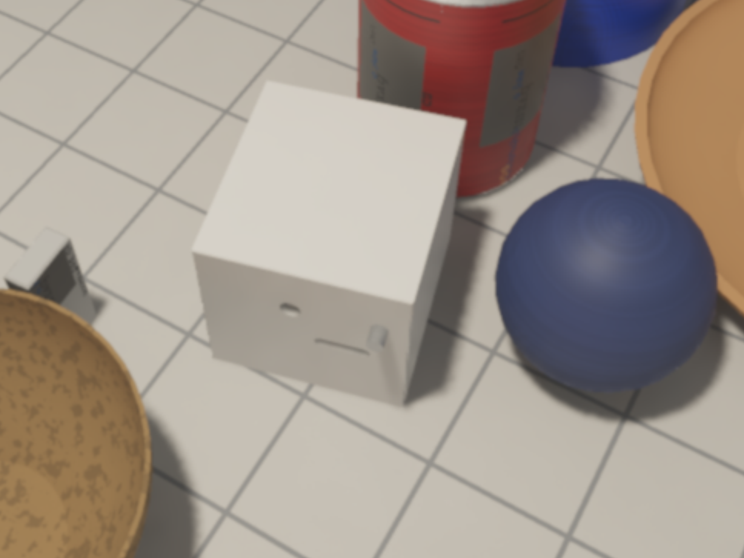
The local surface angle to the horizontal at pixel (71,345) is 74°.
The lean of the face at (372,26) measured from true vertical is 0°.
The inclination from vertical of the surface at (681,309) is 38°.
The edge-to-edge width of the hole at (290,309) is 7 mm.
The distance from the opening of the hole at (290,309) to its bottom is 3 mm.
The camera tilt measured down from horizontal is 56°.
